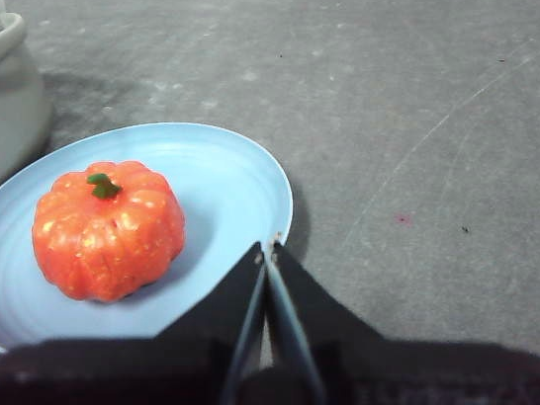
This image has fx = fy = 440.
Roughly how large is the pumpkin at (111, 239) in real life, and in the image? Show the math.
Real size ≈ 7.4 cm
Edge pixels: (77, 172), (136, 289)
Size in the image = √((136 - 77)² + (289 - 172)²) = 131 px
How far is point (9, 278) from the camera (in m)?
0.265
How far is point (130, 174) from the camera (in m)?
0.250
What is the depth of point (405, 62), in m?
0.454
